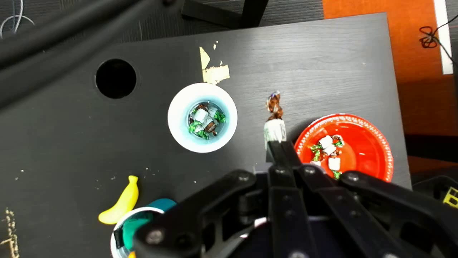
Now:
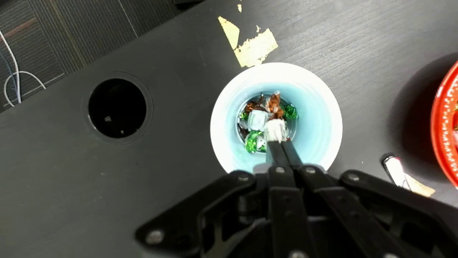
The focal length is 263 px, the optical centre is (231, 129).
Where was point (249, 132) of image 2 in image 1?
[193, 120]
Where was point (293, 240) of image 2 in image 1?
on the gripper
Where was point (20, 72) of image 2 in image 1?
[22, 16]
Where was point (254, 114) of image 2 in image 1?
[200, 111]
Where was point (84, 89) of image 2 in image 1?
[98, 59]
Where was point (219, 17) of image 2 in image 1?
[200, 47]
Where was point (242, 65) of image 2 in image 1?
[204, 80]
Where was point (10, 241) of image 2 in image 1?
[3, 142]
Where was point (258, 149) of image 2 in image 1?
[195, 132]
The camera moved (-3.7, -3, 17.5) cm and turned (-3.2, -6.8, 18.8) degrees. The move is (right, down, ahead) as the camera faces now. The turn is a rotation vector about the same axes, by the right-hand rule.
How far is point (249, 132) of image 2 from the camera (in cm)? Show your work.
Same point in image 1: (193, 120)
Lens distortion: small
Corrected for the turn = (193, 120) rotated by (3.2, 6.8, -18.8) degrees = (221, 113)
Disparity in x = 221 - 249 = -28 px
Pixels from centre = 221 - 231 = -10 px
Depth = (focal length · move right - pixels from centre · move ahead) / disparity = (263 · (-3.7) - (-10) · 17.5) / (-28) = (-973.1 - (-175)) / (-28) = -798.1 / (-28) = 28.5 cm
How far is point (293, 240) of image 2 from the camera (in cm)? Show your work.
Same point in image 1: it moves with the camera, so can't triangulate
Estimated depth ≈ 7.5 cm
